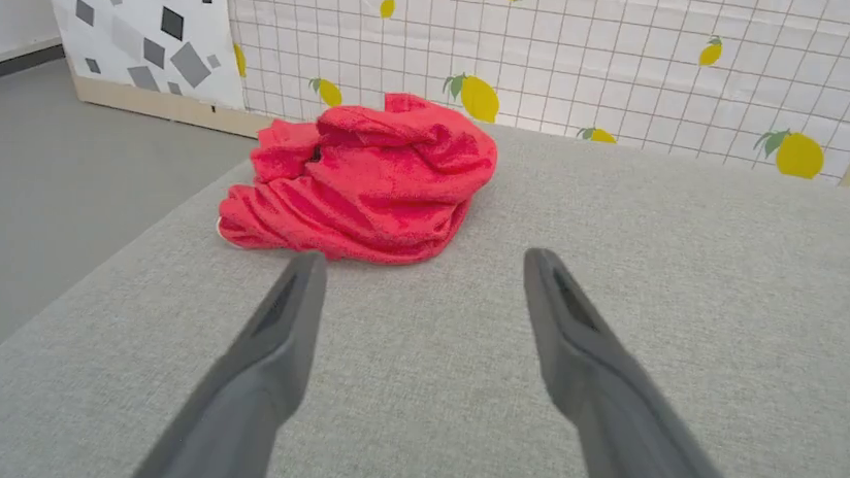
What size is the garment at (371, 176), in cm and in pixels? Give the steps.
Real size ≈ 15.9 cm
Opposite edges: (253, 163), (478, 189)
Size in pixels = √((478 - 253)² + (189 - 163)²) = 226 px
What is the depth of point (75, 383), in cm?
26.3
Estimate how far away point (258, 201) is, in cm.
34.2
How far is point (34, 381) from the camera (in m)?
0.268
